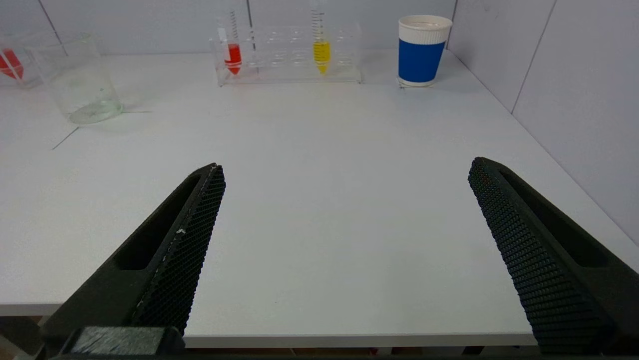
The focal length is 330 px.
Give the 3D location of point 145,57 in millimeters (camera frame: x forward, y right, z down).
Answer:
(662, -362, -259)

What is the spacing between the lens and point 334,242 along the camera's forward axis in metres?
0.276

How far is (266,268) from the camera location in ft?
0.841

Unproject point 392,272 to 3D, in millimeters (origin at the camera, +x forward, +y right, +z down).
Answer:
(251, 55, 68)

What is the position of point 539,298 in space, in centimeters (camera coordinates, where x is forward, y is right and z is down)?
(8.1, 5.5, 2.9)

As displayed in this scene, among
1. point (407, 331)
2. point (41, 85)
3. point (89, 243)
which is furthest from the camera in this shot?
point (41, 85)

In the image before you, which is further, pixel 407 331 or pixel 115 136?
pixel 115 136

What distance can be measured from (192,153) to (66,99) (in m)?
0.201

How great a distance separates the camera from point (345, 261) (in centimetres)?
26.0

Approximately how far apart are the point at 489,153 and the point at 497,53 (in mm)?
197

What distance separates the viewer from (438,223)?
0.288 meters

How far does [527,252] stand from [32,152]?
0.514 m

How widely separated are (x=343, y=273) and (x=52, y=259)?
24.0 centimetres

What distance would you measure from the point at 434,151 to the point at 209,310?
287mm

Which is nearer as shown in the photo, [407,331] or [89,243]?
[407,331]

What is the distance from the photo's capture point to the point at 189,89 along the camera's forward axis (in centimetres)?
53.0

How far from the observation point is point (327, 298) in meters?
0.235

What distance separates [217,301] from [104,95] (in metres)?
0.371

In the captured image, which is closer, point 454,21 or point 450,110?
point 450,110

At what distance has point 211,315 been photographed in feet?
0.743

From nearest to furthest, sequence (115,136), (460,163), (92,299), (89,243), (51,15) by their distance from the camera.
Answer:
1. (92,299)
2. (89,243)
3. (460,163)
4. (115,136)
5. (51,15)

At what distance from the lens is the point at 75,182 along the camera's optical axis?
346mm

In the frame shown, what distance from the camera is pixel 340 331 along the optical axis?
0.706 feet
